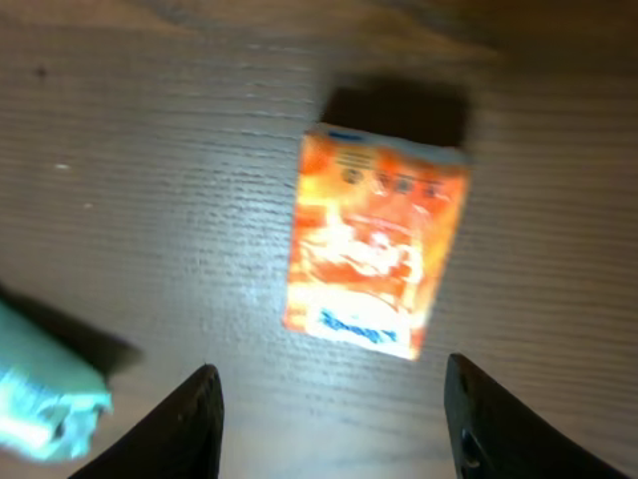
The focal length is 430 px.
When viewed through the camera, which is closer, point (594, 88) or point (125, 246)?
point (594, 88)

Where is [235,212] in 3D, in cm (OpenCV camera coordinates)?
(-3.3, -1.1, 17.1)

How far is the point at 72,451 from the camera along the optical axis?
232 millimetres

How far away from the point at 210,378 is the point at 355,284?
6.7 centimetres

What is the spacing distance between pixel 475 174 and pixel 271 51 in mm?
82

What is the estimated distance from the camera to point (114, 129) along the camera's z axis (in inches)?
6.38

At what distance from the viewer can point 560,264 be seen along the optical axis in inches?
6.44

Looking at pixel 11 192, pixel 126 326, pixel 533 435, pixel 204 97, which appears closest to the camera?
pixel 533 435

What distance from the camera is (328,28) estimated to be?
5.42 inches

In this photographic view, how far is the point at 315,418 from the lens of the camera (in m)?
0.22

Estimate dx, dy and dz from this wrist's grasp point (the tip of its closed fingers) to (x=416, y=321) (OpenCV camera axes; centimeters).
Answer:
(3.2, -0.7, 4.8)

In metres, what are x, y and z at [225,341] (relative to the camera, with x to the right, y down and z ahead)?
(-0.044, 0.047, 0.202)

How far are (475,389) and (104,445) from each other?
0.25 meters

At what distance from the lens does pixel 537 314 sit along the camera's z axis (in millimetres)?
175

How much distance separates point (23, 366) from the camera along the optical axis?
19.2 cm

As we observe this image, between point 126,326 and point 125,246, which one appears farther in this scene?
point 126,326

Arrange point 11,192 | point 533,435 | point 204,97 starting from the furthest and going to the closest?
point 11,192, point 204,97, point 533,435

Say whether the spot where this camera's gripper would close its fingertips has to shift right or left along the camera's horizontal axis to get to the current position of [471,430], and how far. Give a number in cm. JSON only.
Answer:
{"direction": "right", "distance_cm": 2.6}

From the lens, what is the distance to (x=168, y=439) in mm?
61

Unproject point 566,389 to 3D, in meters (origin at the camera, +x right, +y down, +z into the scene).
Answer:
(0.110, 0.066, 0.189)

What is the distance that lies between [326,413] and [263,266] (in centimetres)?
8.6

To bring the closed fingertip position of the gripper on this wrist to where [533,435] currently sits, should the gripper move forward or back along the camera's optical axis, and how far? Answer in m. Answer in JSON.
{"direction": "back", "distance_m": 0.034}

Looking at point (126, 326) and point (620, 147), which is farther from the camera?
point (126, 326)

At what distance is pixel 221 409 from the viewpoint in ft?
0.30

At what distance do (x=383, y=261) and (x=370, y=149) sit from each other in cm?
3.5

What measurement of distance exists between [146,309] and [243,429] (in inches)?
3.28

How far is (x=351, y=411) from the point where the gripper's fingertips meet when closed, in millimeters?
128
